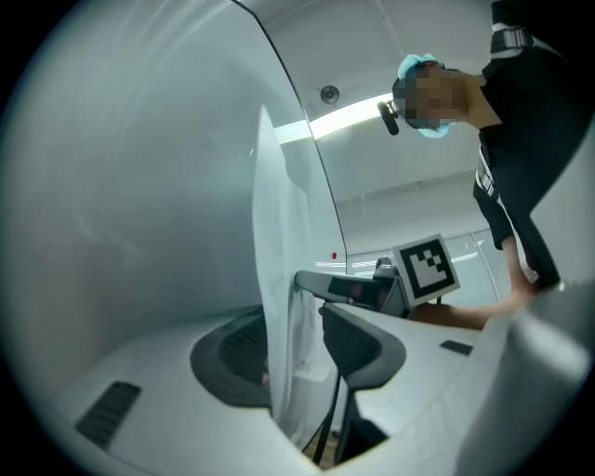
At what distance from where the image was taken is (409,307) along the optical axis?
0.375 feet

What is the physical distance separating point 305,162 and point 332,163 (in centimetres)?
188.9

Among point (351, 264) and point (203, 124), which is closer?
point (203, 124)

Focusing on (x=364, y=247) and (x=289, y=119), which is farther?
(x=364, y=247)

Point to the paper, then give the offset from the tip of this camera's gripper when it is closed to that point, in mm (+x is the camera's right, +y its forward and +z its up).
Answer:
(274, 280), offset (-35, 43, 4)

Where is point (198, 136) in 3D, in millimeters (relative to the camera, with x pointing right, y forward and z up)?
(-75, 78, 75)

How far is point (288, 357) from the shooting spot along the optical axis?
0.154 meters

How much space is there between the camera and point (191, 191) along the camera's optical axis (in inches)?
3.01

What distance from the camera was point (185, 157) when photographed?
0.071 metres

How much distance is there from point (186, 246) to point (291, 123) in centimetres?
31.4

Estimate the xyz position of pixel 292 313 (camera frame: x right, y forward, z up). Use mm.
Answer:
(-9, 179, -106)

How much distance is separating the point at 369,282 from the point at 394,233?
91.18 inches

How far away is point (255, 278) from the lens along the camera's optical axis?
0.124m

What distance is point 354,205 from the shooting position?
8.272 ft

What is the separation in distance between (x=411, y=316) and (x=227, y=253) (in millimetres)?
188

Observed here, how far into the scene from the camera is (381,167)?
174.5cm

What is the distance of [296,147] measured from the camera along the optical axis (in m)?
0.264

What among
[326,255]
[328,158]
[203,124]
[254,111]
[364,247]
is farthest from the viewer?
[364,247]
